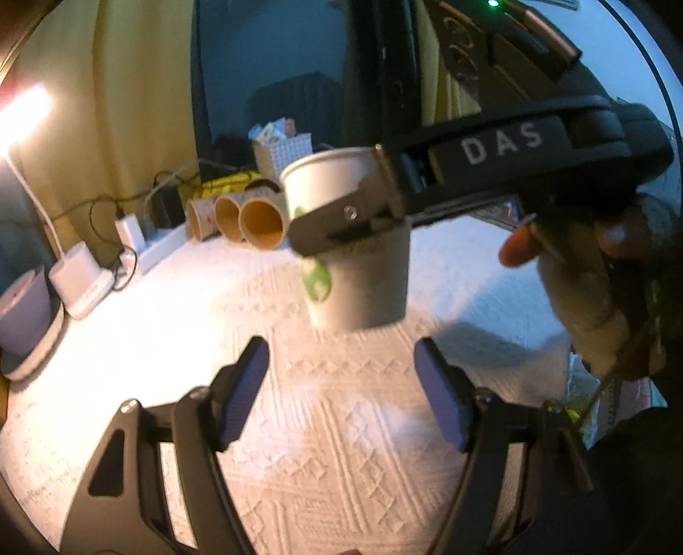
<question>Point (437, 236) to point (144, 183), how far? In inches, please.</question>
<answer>Straight-line distance, point (437, 236) to point (144, 183): 18.6 inches.</answer>
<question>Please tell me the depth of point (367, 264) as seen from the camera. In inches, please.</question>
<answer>Along the camera's viewing axis, point (367, 264) is 4.2 inches out.</answer>
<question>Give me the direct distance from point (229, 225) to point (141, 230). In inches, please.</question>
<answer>Point (141, 230) lies at a distance from point (229, 225) of about 6.7 inches.</answer>
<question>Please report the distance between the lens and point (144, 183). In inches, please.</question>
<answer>In camera coordinates, point (144, 183) has a depth of 13.1 inches.</answer>
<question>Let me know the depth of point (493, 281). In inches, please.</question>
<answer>Measured from the camera, point (493, 281) is 9.5 inches away.</answer>
